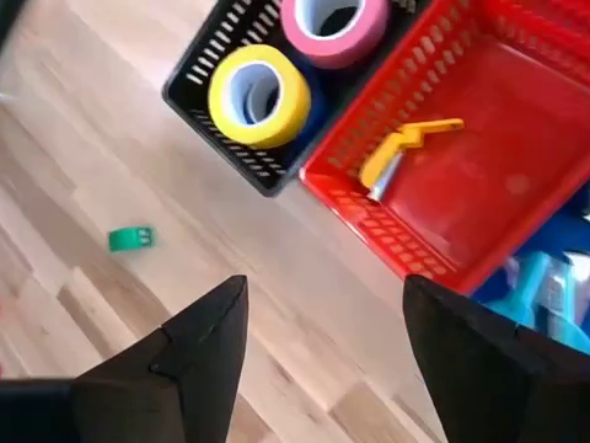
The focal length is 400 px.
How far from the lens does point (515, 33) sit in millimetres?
225

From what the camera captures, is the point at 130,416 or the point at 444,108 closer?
the point at 130,416

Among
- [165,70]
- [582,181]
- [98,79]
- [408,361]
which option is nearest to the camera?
[582,181]

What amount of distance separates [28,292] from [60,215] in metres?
0.090

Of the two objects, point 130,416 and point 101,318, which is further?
point 101,318

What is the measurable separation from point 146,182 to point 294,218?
0.139 m

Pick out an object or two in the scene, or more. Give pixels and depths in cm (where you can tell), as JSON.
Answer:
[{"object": "red basket", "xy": [508, 185], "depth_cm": 23.3}, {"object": "pink tape roll", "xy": [336, 26]}, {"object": "yellow tape roll", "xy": [256, 96], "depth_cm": 27.3}]

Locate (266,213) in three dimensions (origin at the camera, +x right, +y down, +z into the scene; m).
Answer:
(-0.022, -0.006, 0.302)

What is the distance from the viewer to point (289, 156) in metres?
0.274

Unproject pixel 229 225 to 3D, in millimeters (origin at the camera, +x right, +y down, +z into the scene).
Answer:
(-52, 3, 314)

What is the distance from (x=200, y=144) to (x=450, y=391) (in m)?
0.281

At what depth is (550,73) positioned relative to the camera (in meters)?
0.226

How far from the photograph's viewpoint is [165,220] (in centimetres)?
33.6

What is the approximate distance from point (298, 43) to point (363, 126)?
6.2cm

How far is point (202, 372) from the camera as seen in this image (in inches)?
2.72

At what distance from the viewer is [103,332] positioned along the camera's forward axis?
36.3 cm

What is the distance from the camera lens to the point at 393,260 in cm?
20.4

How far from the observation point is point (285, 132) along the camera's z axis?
246 mm
